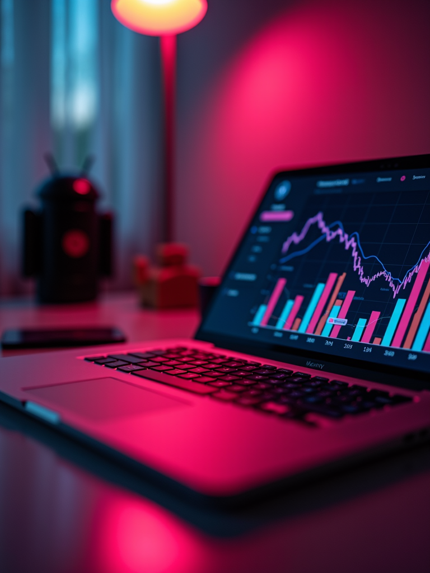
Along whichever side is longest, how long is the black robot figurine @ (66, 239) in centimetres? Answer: Maybe 19.5 cm.
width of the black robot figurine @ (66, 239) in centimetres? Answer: Maybe 11.9 cm.
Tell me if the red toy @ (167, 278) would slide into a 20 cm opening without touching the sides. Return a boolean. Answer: True
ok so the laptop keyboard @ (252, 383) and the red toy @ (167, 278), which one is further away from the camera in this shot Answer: It's the red toy.
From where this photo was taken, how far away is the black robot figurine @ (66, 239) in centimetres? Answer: The black robot figurine @ (66, 239) sits about 113.9 cm away.
